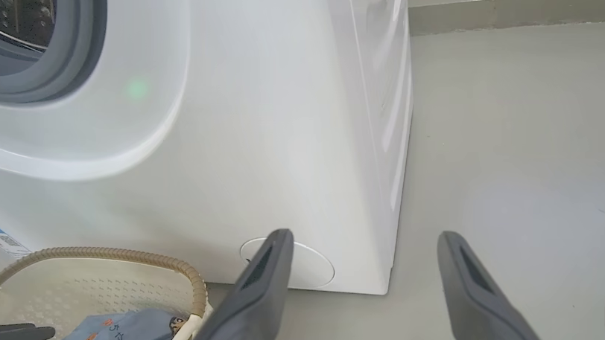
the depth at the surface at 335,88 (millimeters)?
230 mm
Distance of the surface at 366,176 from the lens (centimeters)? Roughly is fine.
29 cm
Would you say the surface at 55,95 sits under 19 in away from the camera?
yep
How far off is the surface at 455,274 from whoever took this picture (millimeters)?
86 mm
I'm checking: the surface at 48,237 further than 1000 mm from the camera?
nope
